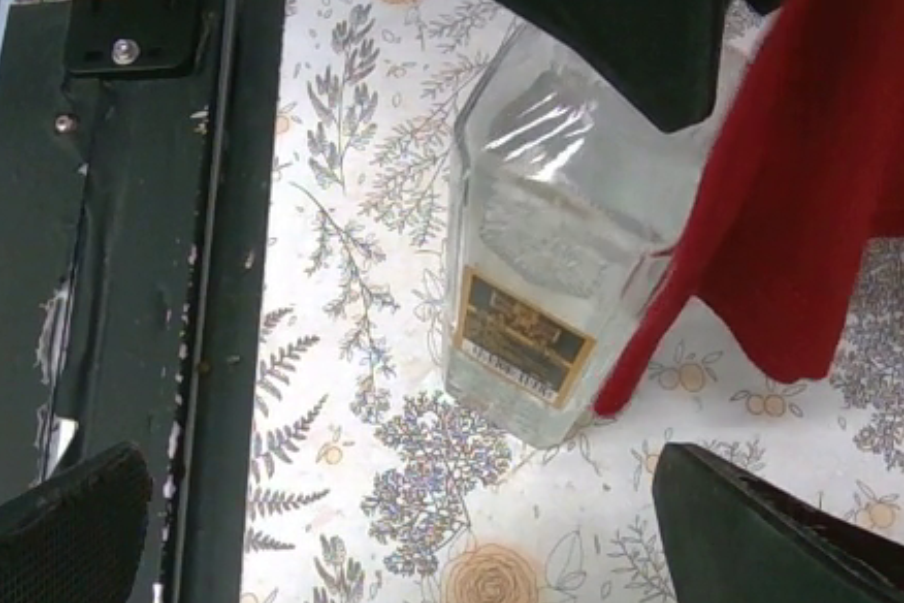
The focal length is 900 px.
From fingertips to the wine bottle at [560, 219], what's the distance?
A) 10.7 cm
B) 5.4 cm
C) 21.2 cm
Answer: A) 10.7 cm
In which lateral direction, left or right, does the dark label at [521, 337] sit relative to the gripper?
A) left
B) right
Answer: B) right
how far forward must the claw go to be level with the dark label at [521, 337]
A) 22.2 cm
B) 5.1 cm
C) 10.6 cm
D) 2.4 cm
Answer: C) 10.6 cm
